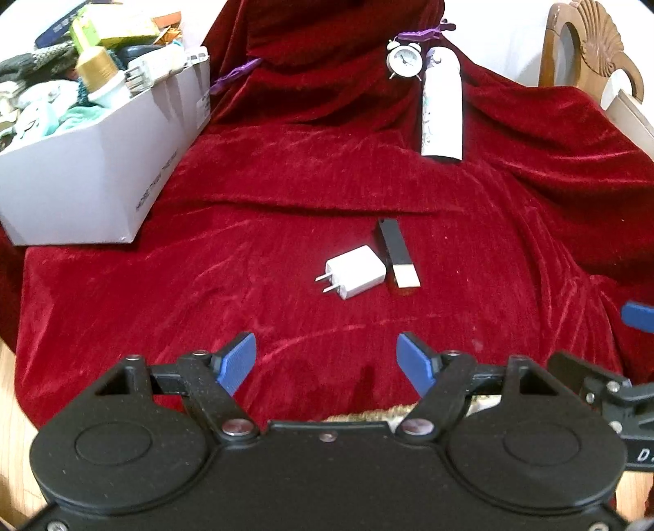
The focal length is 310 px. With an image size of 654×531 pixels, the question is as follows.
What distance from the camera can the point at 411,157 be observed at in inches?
15.42

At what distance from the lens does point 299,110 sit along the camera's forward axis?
0.414 metres

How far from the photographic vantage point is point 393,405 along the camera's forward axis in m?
0.188

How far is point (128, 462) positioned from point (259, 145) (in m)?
0.387

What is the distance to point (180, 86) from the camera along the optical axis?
0.903ft

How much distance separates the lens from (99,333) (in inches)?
7.43

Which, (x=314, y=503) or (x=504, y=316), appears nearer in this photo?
(x=314, y=503)

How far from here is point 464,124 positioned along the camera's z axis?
417 mm

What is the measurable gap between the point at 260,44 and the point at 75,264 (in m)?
0.365

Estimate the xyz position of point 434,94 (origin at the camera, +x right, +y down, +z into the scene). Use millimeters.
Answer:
(155, -254, 380)

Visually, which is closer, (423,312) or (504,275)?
(423,312)

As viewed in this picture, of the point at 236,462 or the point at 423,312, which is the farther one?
the point at 423,312

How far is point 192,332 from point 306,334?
0.085 meters

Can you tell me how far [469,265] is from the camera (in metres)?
0.282

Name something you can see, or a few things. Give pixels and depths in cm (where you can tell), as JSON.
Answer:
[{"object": "white plug charger", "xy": [354, 272], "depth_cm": 24.2}, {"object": "white cylindrical bottle", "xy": [444, 106], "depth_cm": 38.0}, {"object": "gold-capped jar", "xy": [96, 65]}, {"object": "red velvet cloth", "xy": [164, 294], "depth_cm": 21.9}, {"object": "small white alarm clock", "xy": [405, 59], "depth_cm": 35.8}, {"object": "grey cardboard box", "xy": [94, 180], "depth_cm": 17.8}]

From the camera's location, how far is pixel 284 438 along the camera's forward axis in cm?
5.7

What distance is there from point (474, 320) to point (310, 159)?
0.871 feet

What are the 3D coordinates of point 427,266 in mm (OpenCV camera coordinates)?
(92, 0, 275)
